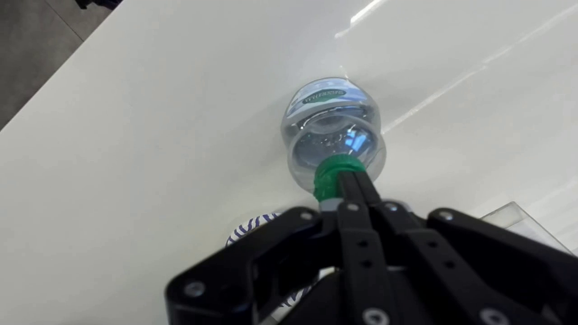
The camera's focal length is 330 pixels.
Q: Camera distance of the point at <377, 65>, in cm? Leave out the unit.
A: 36.4
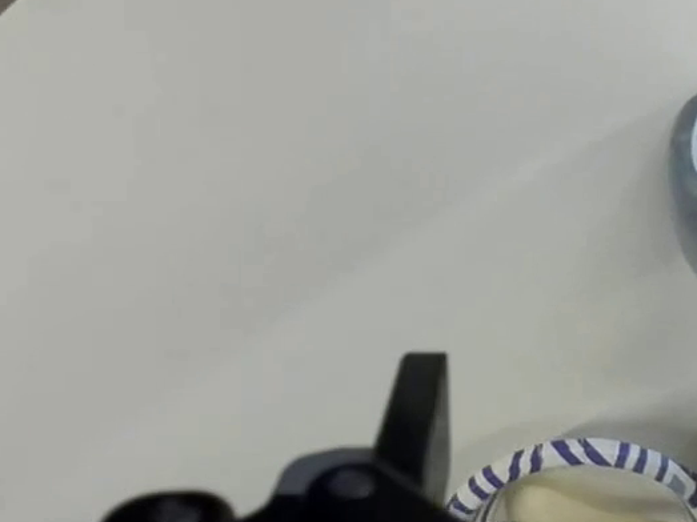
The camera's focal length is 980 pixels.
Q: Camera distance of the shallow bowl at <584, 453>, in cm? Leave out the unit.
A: 41.5
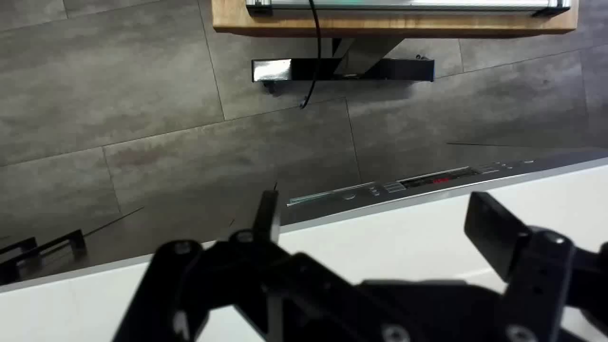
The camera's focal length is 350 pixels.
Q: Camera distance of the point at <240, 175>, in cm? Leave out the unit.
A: 136.2
